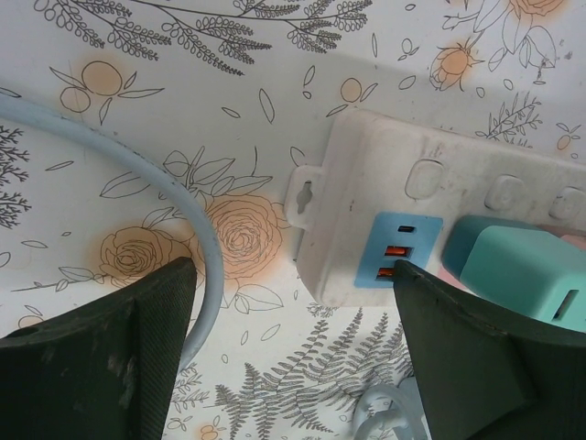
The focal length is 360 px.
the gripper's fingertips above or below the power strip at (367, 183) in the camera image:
below
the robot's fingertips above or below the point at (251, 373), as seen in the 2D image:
above
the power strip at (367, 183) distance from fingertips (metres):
0.05
